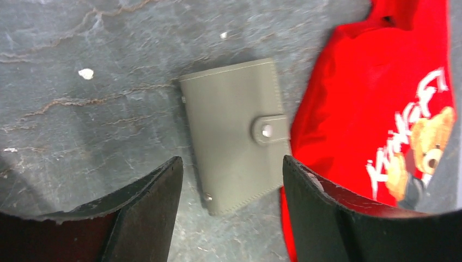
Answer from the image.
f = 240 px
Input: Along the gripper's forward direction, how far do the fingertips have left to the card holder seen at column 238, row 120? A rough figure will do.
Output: 3 cm
